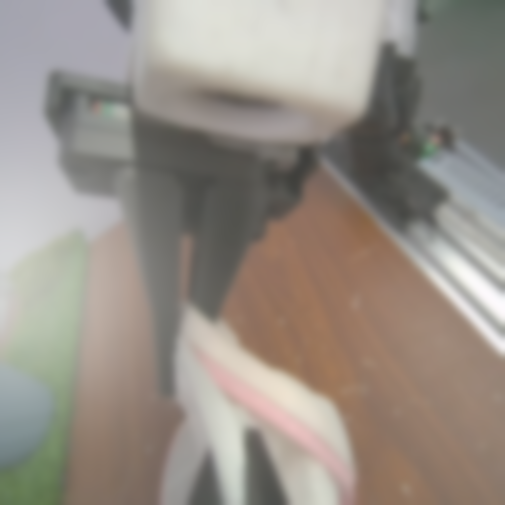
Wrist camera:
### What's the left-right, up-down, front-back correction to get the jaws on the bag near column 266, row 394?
right 1.1 centimetres; up 1.0 centimetres; forward 0.7 centimetres

